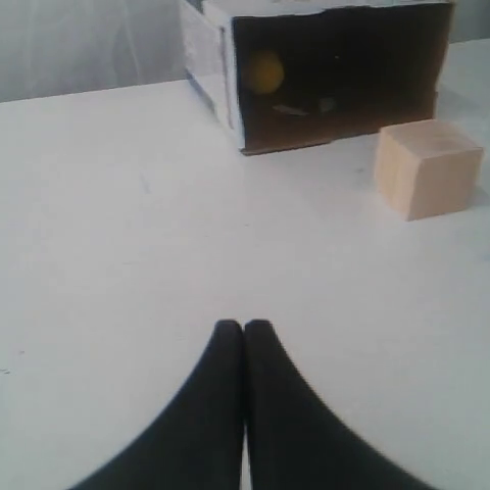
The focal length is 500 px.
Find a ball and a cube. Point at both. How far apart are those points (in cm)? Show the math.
Ball: at (265, 72), depth ≈ 49.2 cm
Cube: at (427, 166), depth ≈ 39.7 cm
Gap across the image ≈ 15.8 cm
Depth gap = 49.2 − 39.7 = 9.5 cm
Total distance = √(gap across the image² + depth gap²) = √(15.8² + 9.5²) = 18.4 cm
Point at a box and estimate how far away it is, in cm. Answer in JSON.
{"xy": [339, 72], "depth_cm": 52.7}
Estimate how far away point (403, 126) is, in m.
0.44
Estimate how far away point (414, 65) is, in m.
0.54
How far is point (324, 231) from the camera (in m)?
0.42
